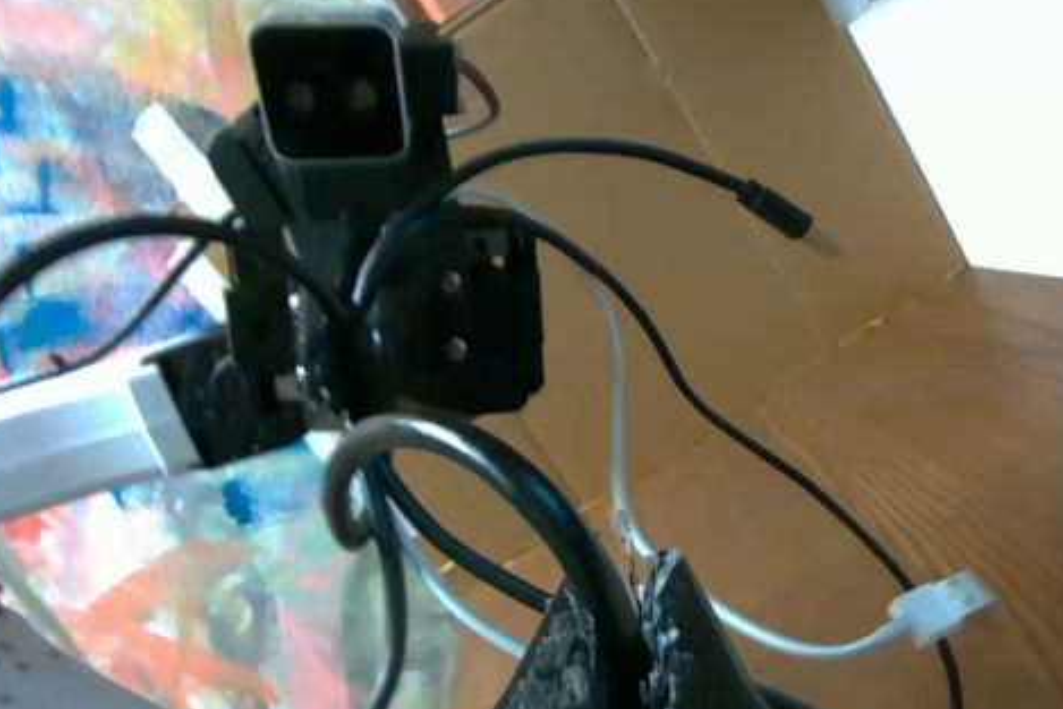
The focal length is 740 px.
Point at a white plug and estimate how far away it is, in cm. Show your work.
Pixel: (941, 603)
Opposite edges: (908, 626), (977, 579)
Size in pixels = sqrt((977 - 908)^2 + (626 - 579)^2) = 83 px
Physical size: about 5.8 cm
Distance = focal length * physical size / size in pixels = 740 * 5.8 / 83 = 51.7 cm
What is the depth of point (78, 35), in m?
0.83
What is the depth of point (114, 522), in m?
0.93
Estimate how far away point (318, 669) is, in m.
0.99
